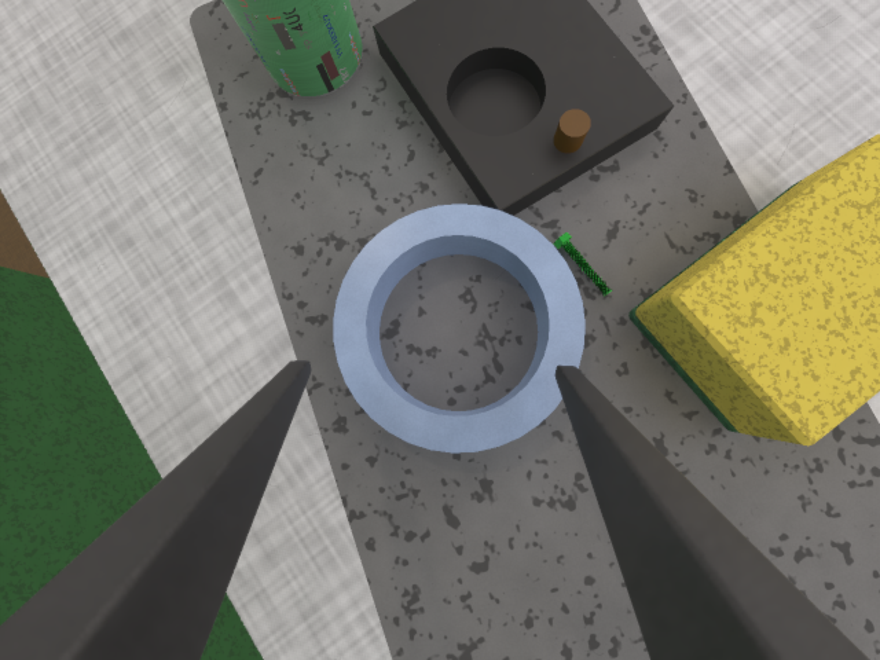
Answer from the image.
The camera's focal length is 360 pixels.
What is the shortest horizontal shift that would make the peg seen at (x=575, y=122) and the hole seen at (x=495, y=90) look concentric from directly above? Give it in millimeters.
42
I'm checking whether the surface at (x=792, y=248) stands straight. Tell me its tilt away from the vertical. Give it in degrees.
90
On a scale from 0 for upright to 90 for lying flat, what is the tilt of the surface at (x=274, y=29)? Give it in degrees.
0
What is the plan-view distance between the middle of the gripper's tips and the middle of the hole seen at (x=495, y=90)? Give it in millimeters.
135
